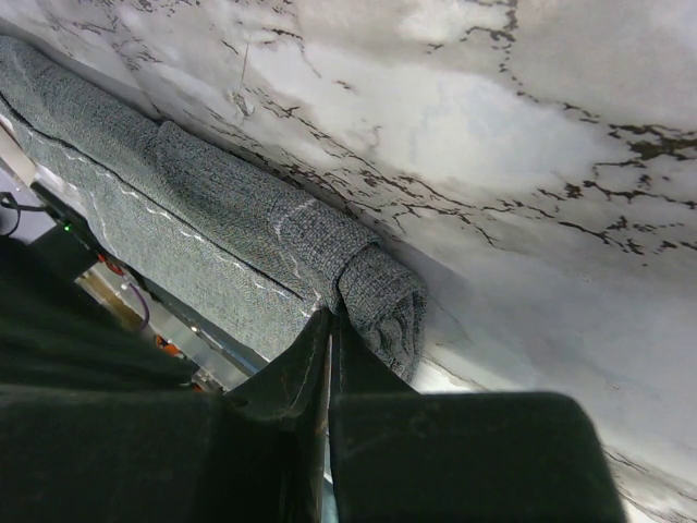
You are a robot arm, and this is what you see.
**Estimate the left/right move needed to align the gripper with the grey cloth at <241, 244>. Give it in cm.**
left by 3.1

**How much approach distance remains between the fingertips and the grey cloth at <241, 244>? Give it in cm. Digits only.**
1.7

